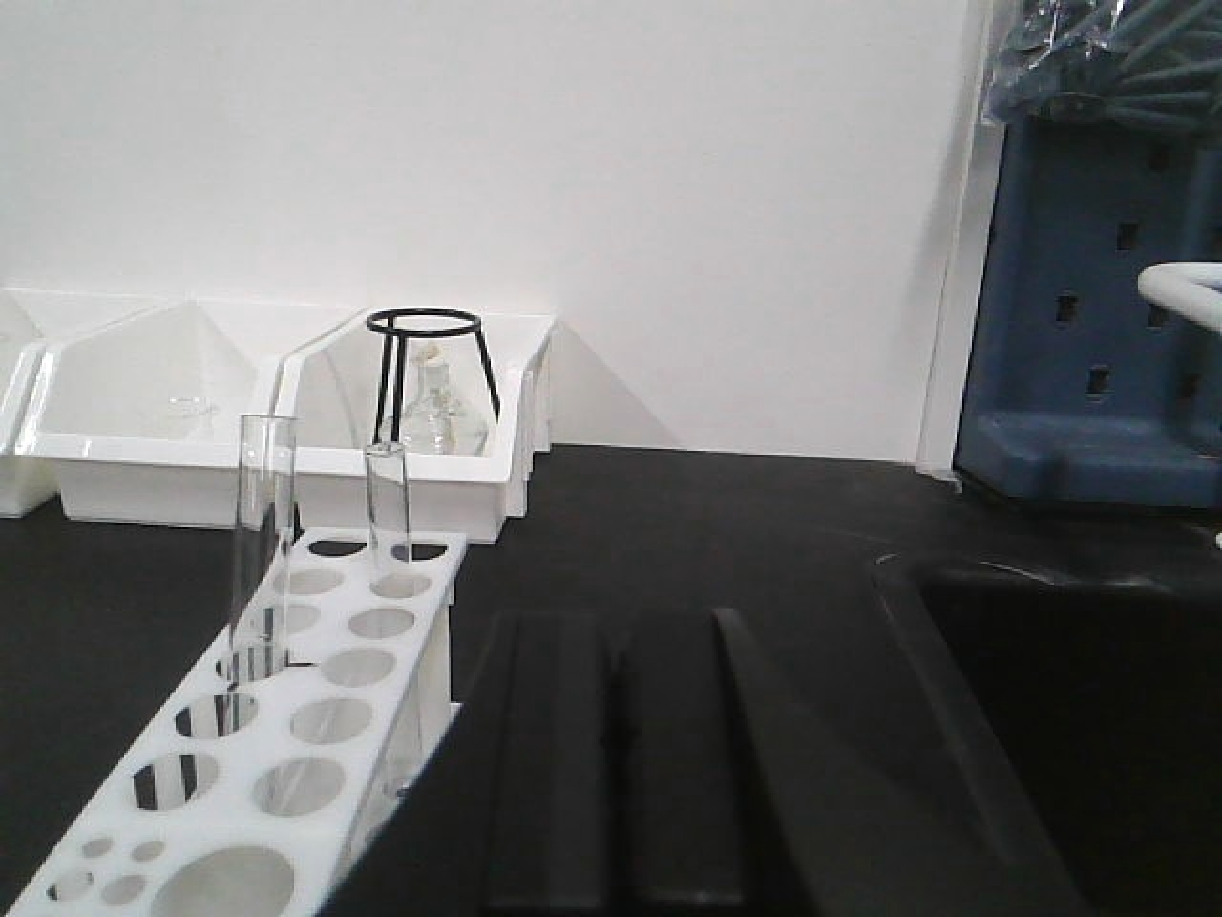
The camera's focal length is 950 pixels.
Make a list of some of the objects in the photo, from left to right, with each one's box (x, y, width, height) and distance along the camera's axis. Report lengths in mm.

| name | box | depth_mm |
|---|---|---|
| white test tube rack | [10, 529, 456, 388] | 252 |
| white plastic bin | [17, 300, 336, 227] | 708 |
| clear glass tube | [227, 415, 69, 269] | 304 |
| white plastic bin | [277, 313, 277, 230] | 679 |
| black ring stand | [365, 308, 135, 135] | 696 |
| clear glass tube | [365, 441, 46, 140] | 356 |
| clear glass flask | [378, 342, 111, 113] | 692 |
| black sink | [878, 558, 344, 359] | 631 |
| blue pegboard drying rack | [957, 120, 265, 388] | 763 |
| clear plastic bag | [985, 0, 237, 141] | 630 |

